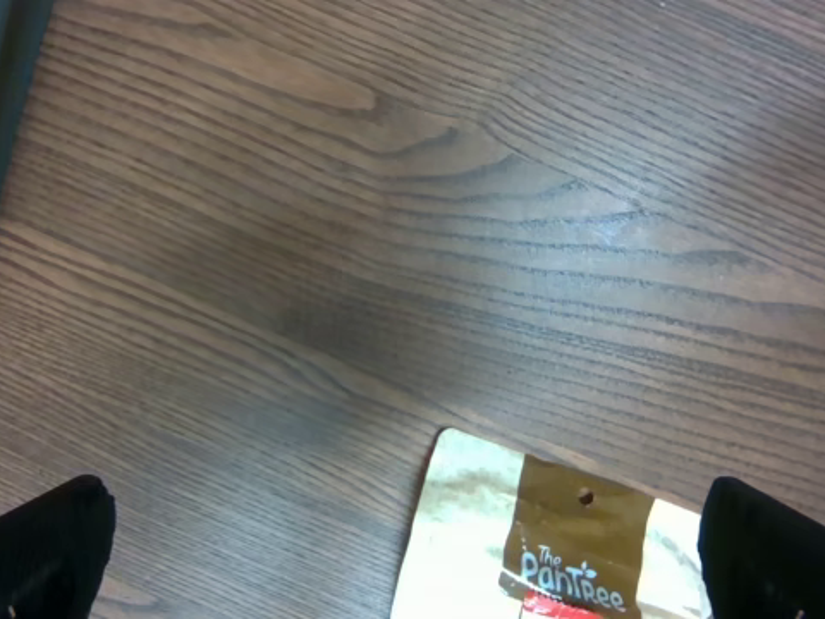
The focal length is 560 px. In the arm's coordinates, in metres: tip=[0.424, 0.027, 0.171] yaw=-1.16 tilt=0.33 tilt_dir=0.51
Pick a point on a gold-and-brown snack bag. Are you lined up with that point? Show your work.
Gold-and-brown snack bag: at (528, 527)
Spot straight below the gripper: (410, 336)
Error right in the picture ≈ 0.058 m
Error up in the picture ≈ -0.088 m
Picture right, in the arm's axes = (cos(yaw), sin(yaw)) = (cos(-1.16), sin(-1.16)) = (0.399, -0.917)
Picture up, in the arm's axes = (-sin(yaw), cos(yaw)) = (0.917, 0.399)
Move = error right · picture right + error up · picture up = 0.058 · (0.399, -0.917) + (-0.088) · (0.917, 0.399) = (-0.058, -0.088) m
Goal = tip + move = (0.424, 0.027) + (-0.058, -0.088) = (0.366, -0.061) m
Distance to move = √((-0.058)² + (-0.088)²) = 0.105 m
Lined up (within 0.02 m)? 0.105 ≥ 0.02, so no
